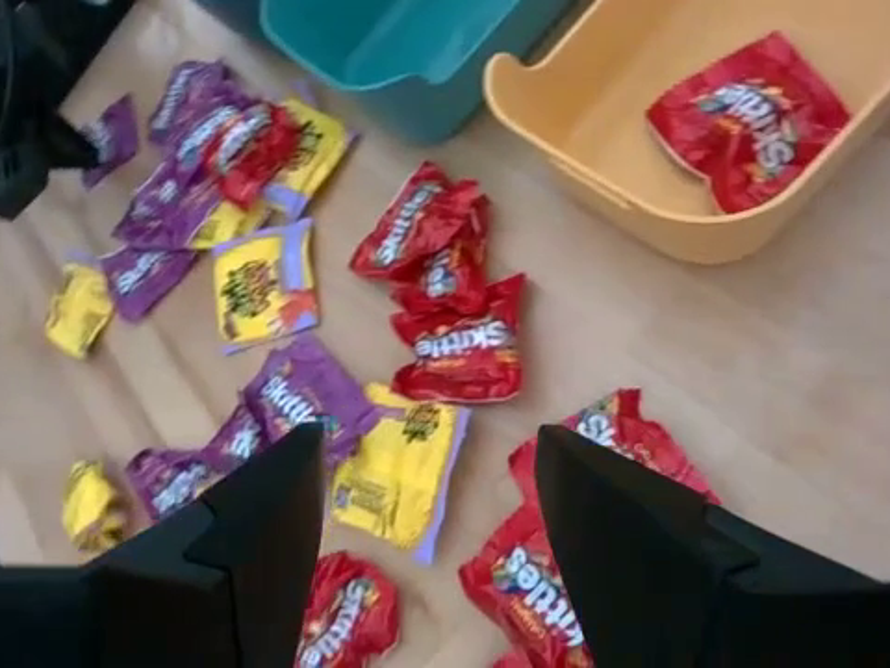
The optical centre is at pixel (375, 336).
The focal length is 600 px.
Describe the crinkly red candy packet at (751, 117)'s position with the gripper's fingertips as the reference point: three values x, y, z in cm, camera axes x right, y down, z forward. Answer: (16.2, -11.9, 16.2)
